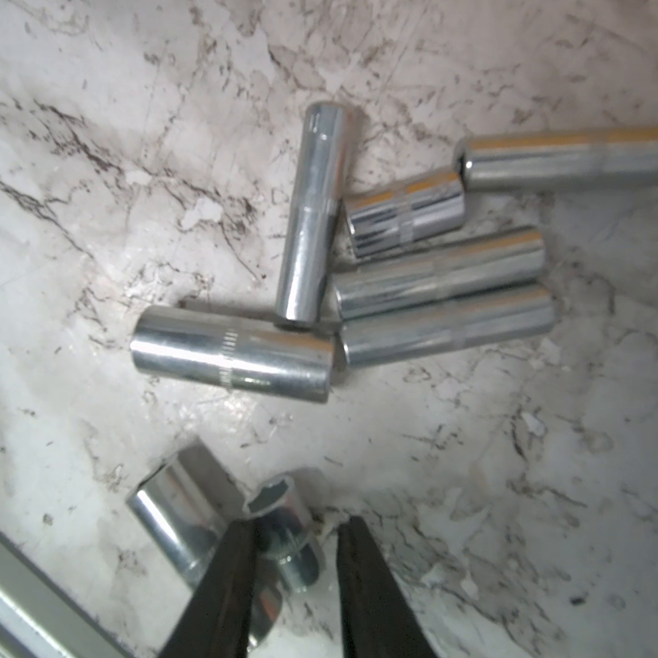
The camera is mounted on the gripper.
jaw alignment to the small socket located at (289, 528): Left by 0.3 centimetres and up by 0.3 centimetres
the wider socket located at (171, 515) distance along gripper axis: 0.8 centimetres
the wider socket located at (171, 515) lateral offset from jaws: Left by 3.4 centimetres
